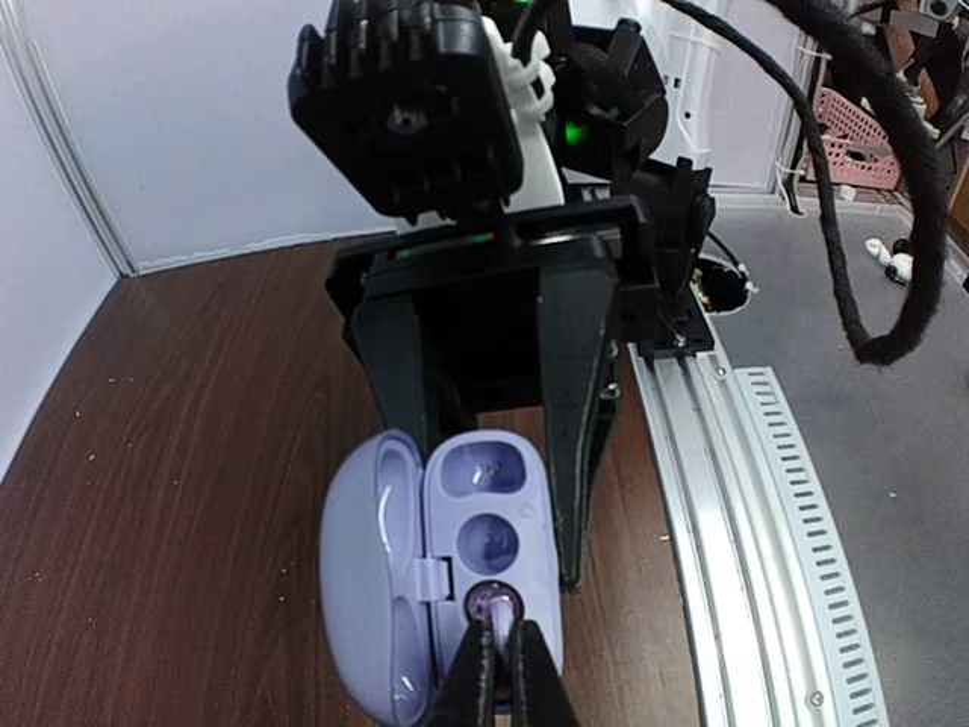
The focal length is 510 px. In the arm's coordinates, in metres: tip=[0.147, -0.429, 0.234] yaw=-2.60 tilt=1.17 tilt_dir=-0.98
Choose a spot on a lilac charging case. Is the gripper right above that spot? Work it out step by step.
Lilac charging case: at (488, 502)
Spot straight below the gripper: (538, 722)
Error right in the picture ≈ -0.002 m
Error up in the picture ≈ 0.027 m
Picture right, in the arm's axes = (cos(yaw), sin(yaw)) = (cos(-2.60), sin(-2.60)) = (-0.857, -0.516)
Picture up, in the arm's axes = (-sin(yaw), cos(yaw)) = (0.516, -0.857)
Move = error right × picture right + error up × picture up = -0.002 × (-0.857, -0.516) + 0.027 × (0.516, -0.857) = (0.016, -0.022) m
Goal = tip + move = (0.147, -0.429) + (0.016, -0.022) = (0.163, -0.451) m
Distance to move = √(0.016² + (-0.022)²) = 0.027 m
Lined up (within 0.02 m)? 0.027 ≥ 0.02, so no
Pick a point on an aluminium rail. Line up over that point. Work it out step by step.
Aluminium rail: at (727, 502)
Spot straight below the gripper: (538, 722)
Error right in the picture ≈ 0.143 m
Error up in the picture ≈ 0.142 m
Picture right, in the arm's axes = (cos(yaw), sin(yaw)) = (cos(-2.60), sin(-2.60)) = (-0.857, -0.516)
Picture up, in the arm's axes = (-sin(yaw), cos(yaw)) = (0.516, -0.857)
Move = error right × picture right + error up × picture up = 0.143 × (-0.857, -0.516) + 0.142 × (0.516, -0.857) = (-0.049, -0.195) m
Goal = tip + move = (0.147, -0.429) + (-0.049, -0.195) = (0.098, -0.624) m
Distance to move = √((-0.049)² + (-0.195)²) = 0.201 m
Lined up to begin with (within 0.02 m)? 0.201 ≥ 0.02, so no
